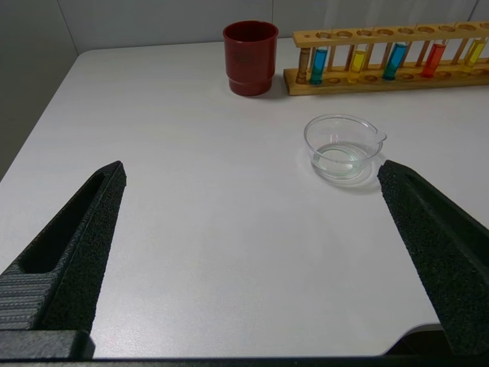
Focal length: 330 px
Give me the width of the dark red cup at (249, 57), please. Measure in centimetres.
Approximately 7.5 centimetres

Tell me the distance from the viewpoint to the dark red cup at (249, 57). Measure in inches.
Approximately 18.5 inches

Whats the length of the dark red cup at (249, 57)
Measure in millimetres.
Approximately 116 millimetres

